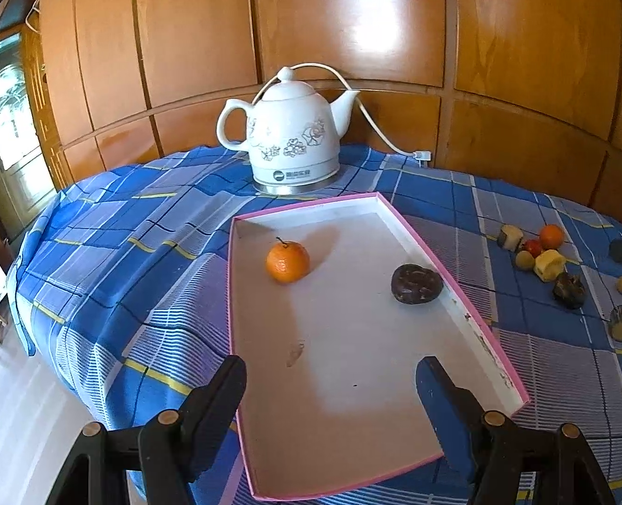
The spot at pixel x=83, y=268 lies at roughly 35.3 cm from the camera.
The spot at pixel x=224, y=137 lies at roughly 44.3 cm from the camera.
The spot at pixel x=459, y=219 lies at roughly 35.5 cm from the camera.
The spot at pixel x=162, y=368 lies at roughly 20.9 cm from the camera.
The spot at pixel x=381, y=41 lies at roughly 41.2 cm from the camera.
